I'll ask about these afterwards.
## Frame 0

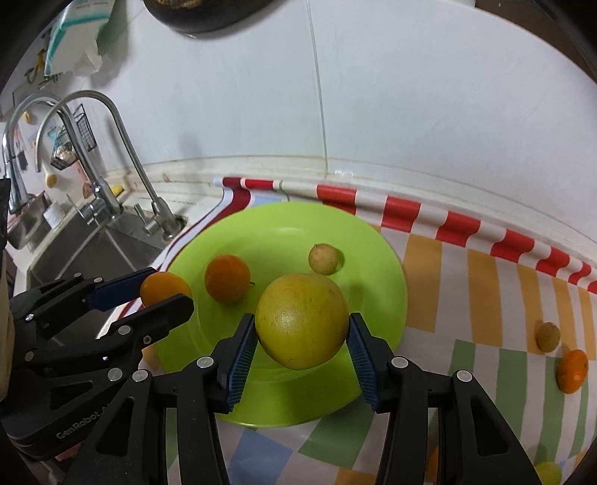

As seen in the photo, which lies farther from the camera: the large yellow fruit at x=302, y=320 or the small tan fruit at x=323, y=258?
The small tan fruit.
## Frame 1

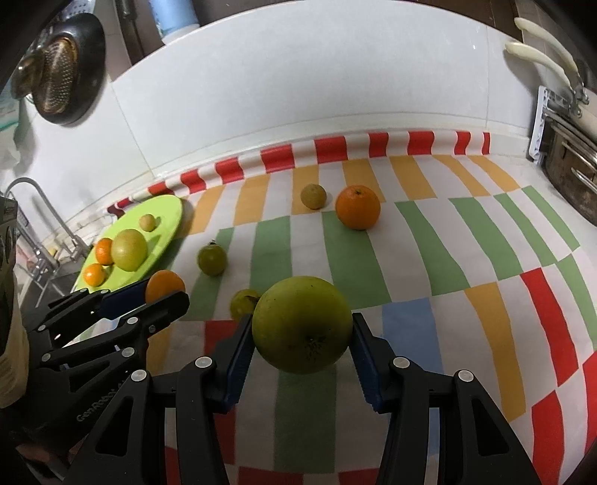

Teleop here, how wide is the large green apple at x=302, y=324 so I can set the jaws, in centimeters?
Roughly 4.6 cm.
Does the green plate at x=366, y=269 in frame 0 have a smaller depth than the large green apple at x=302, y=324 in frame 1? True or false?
False.
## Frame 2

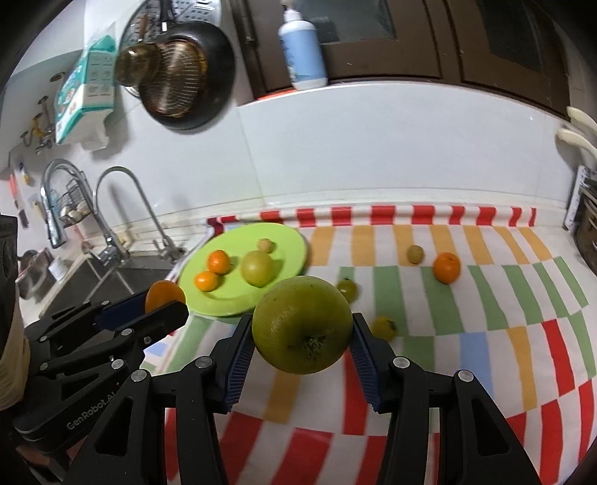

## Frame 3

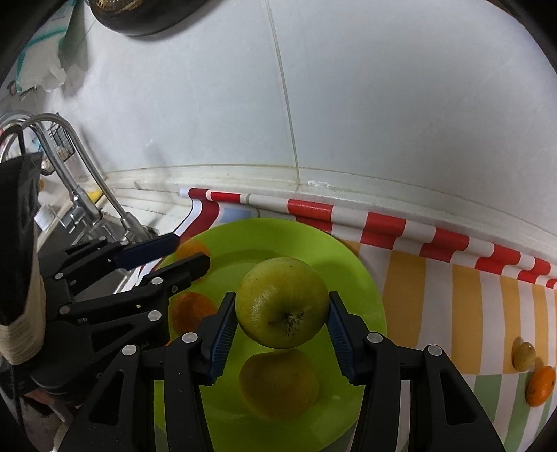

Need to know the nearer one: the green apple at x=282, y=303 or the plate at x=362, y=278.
The green apple.
